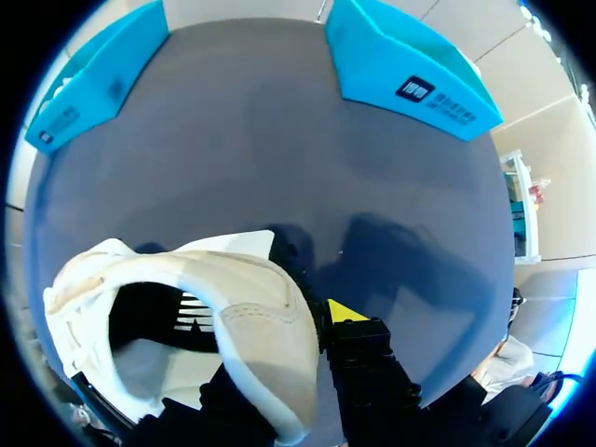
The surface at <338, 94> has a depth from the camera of 26.6 centimetres.
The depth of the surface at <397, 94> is 24.2 centimetres.
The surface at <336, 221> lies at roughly 24.0 centimetres from the camera.
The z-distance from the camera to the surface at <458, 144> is 34.1 centimetres.
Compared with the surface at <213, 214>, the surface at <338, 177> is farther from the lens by 4.2 centimetres.
